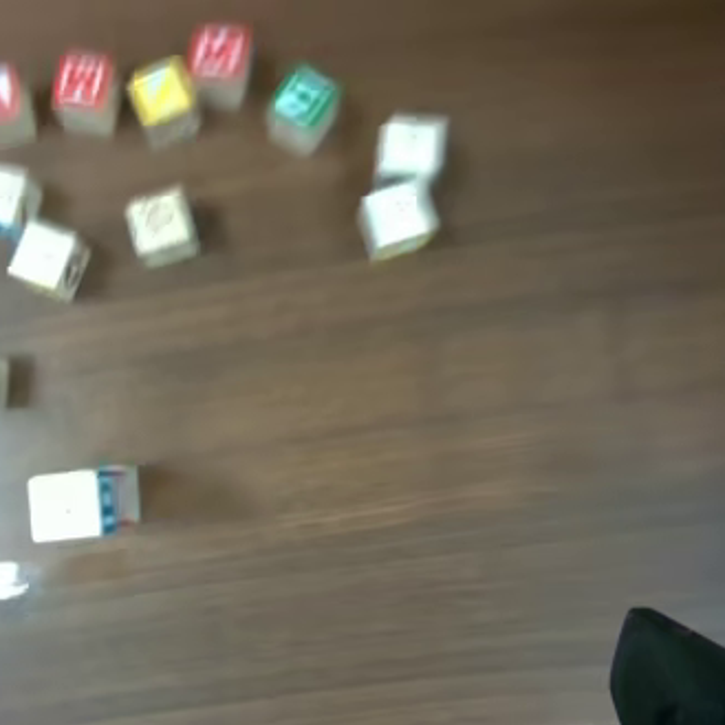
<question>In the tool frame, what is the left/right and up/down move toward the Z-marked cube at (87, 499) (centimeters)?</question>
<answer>Left by 8.4 centimeters; down by 11.4 centimeters.</answer>
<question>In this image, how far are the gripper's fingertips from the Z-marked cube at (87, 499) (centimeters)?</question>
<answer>24.6 centimeters.</answer>
